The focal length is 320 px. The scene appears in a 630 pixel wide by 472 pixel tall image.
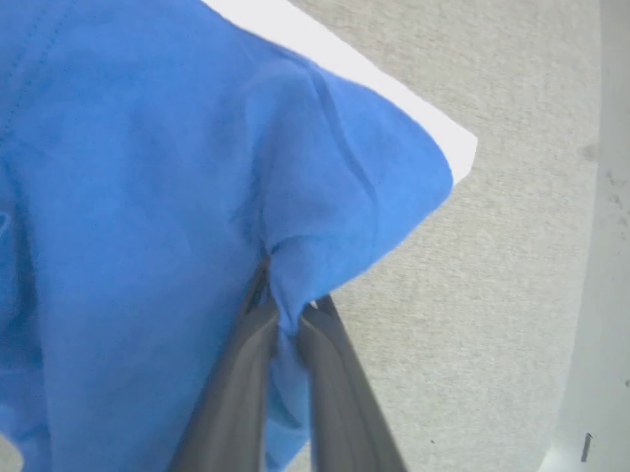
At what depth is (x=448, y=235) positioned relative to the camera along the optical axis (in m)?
0.19

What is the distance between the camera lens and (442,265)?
7.65 inches

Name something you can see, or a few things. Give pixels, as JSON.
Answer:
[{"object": "blue garment", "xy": [117, 197]}]

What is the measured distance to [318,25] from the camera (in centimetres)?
14.9

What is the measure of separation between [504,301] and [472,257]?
40 mm

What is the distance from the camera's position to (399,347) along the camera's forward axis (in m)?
0.19

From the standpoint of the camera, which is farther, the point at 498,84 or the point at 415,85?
the point at 498,84

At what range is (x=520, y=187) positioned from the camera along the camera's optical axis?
211 millimetres

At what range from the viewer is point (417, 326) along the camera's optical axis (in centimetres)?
19.1

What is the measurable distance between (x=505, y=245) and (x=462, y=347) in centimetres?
6.8

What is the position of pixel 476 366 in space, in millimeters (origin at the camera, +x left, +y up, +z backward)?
(-97, -79, -208)

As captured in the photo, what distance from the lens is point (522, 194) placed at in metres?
0.21

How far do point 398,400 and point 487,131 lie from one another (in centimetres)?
16.1

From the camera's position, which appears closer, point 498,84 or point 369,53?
point 369,53

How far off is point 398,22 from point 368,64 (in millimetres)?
31

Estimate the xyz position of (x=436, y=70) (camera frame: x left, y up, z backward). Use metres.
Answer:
(-0.066, 0.090, -0.182)

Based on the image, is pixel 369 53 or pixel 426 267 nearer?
pixel 369 53

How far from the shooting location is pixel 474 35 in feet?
0.63
